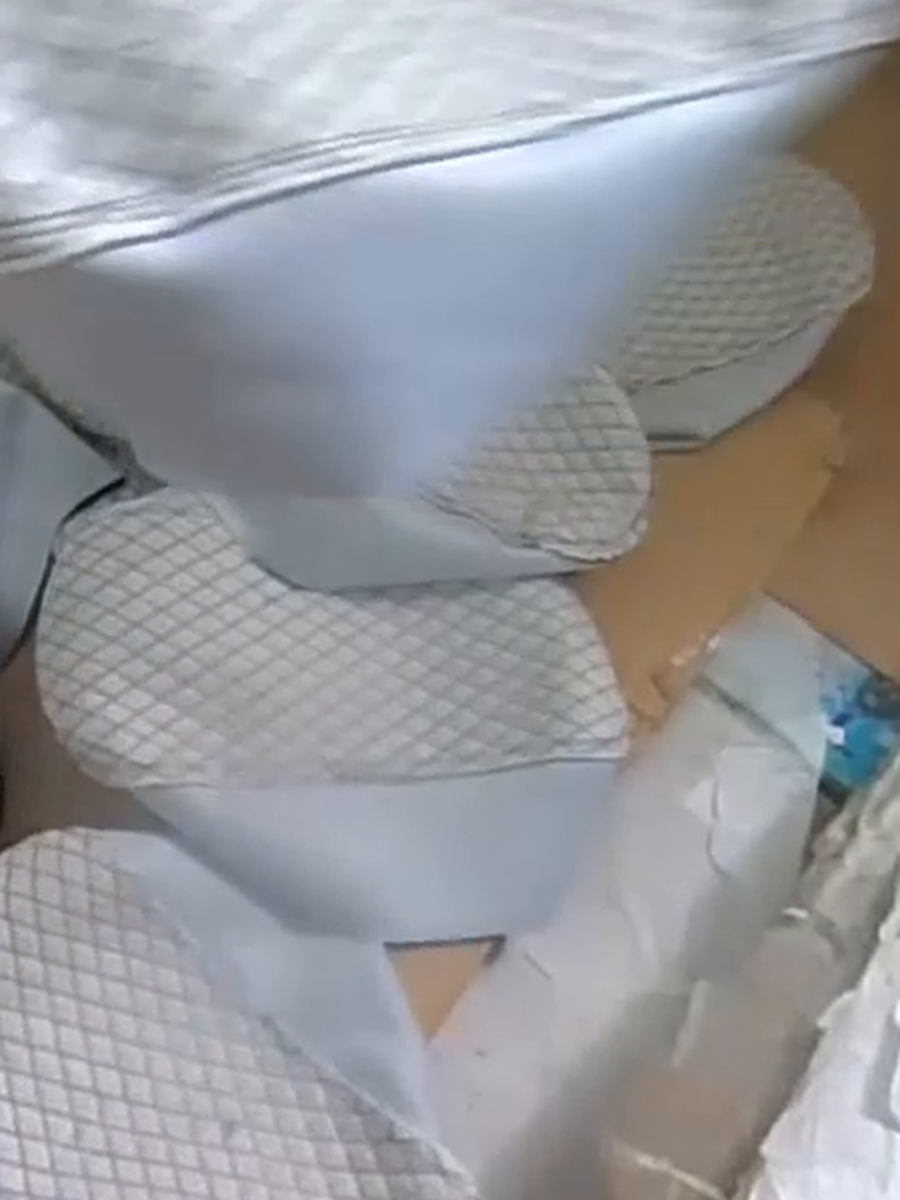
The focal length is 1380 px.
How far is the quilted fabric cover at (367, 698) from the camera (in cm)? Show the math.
Opposite edges: (33, 646), (616, 783)
Real span ≈ 30.3 cm
Apparent span = sqrt((616 - 33)^2 + (783 - 646)^2) = 599 px
Distance = focal length * real span / apparent span = 1380 * 30.3 / 599 = 69.8 cm
